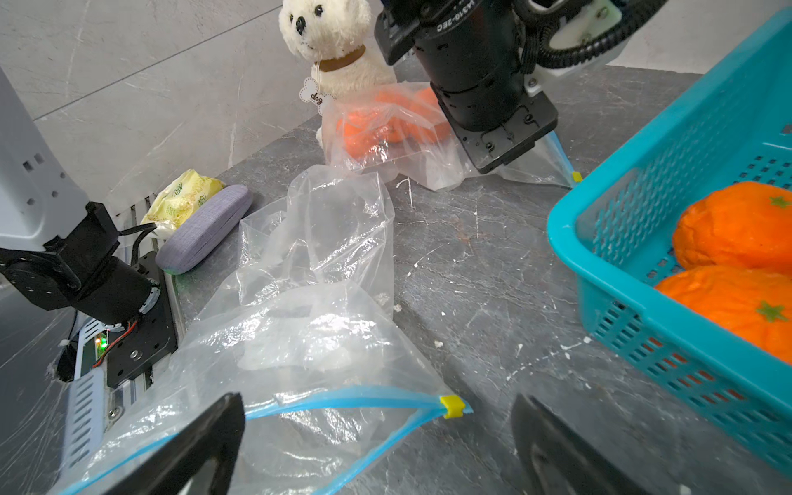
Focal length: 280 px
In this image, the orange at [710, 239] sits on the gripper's right.
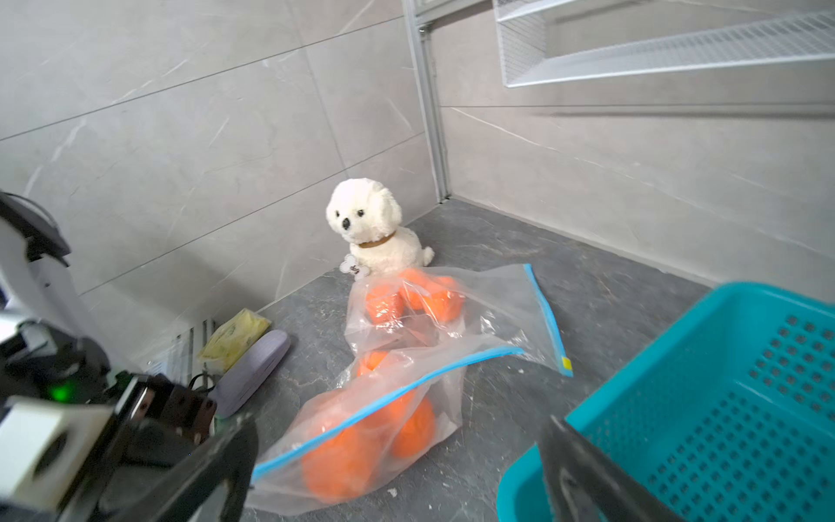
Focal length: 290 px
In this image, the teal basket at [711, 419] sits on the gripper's right.
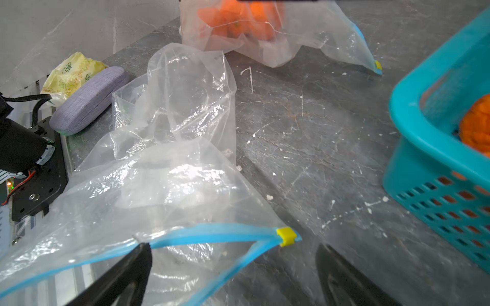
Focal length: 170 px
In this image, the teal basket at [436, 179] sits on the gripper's right.
